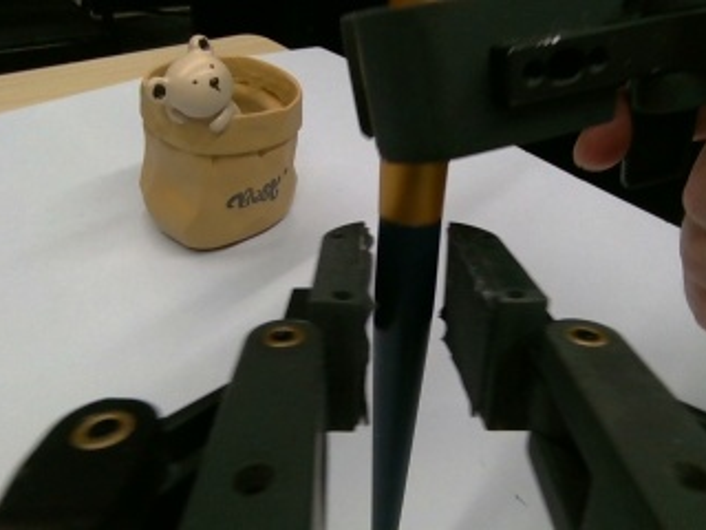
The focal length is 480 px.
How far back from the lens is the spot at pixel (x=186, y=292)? 24.0 centimetres
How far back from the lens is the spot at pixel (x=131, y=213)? 27.6 centimetres
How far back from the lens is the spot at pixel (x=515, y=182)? 37.0 centimetres
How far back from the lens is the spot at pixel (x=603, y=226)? 34.6 centimetres
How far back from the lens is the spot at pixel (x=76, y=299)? 22.8 centimetres
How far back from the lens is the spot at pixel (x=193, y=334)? 22.4 centimetres
